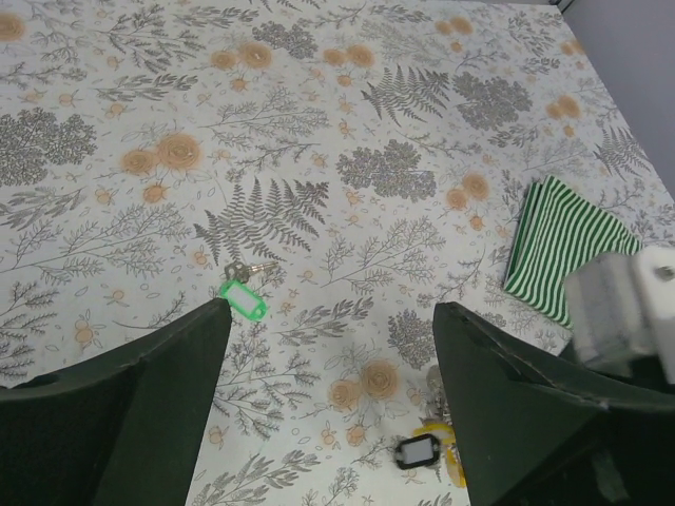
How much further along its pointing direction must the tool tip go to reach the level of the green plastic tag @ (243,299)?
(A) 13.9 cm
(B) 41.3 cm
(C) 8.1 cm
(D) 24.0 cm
(A) 13.9 cm
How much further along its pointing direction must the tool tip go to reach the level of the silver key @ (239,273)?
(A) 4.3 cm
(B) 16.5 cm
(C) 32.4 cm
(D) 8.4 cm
(B) 16.5 cm
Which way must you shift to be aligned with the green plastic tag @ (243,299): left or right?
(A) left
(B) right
(A) left
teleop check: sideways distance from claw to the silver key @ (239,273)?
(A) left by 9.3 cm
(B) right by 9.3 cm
(A) left by 9.3 cm
